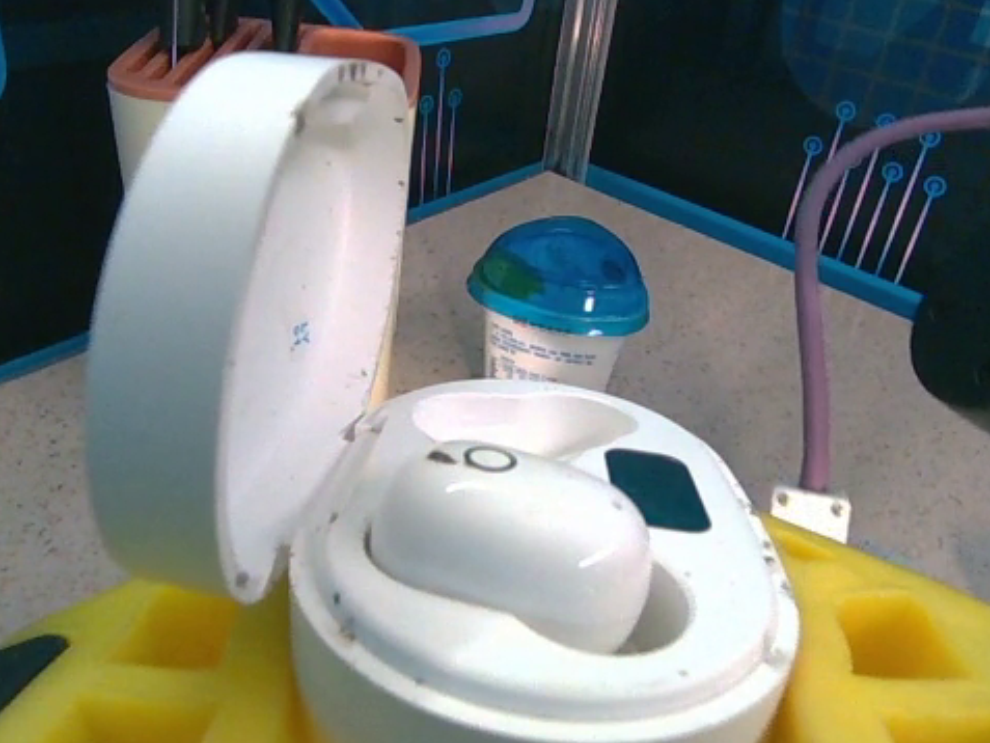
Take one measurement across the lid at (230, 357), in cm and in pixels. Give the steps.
True size ~ 3.9 cm
Edge pixels: (178, 581), (300, 57)
Size in the image = sqrt((300 - 178)**2 + (581 - 57)**2) = 538 px
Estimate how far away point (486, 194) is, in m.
0.823
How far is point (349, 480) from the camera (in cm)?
7.3
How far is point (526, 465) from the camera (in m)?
0.064
